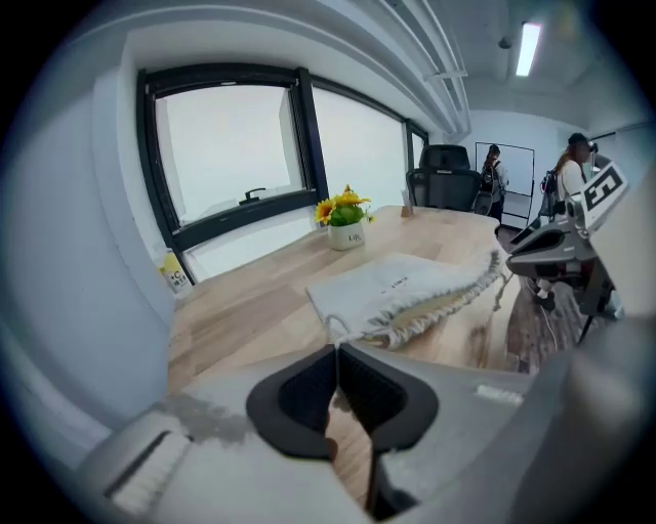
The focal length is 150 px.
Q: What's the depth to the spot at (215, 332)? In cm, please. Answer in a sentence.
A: From where the picture was taken, the spot at (215, 332) is about 25.9 cm away.
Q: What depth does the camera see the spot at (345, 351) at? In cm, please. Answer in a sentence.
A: Relative to the camera, the spot at (345, 351) sits at a depth of 9.6 cm.
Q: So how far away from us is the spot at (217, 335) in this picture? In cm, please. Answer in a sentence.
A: Looking through the camera, the spot at (217, 335) is about 25.1 cm away.
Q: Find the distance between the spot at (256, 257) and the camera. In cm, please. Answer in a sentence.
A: The range from the camera to the spot at (256, 257) is 87.8 cm.
